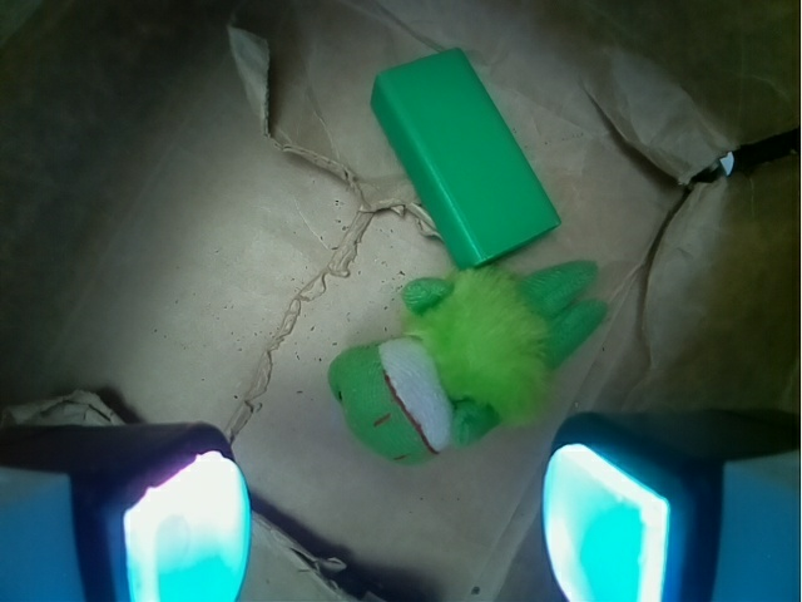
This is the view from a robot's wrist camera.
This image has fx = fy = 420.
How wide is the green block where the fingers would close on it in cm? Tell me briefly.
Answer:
Around 2.9 cm across.
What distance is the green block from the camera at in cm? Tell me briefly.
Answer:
11.0 cm.
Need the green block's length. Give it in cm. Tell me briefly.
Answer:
About 5.7 cm.
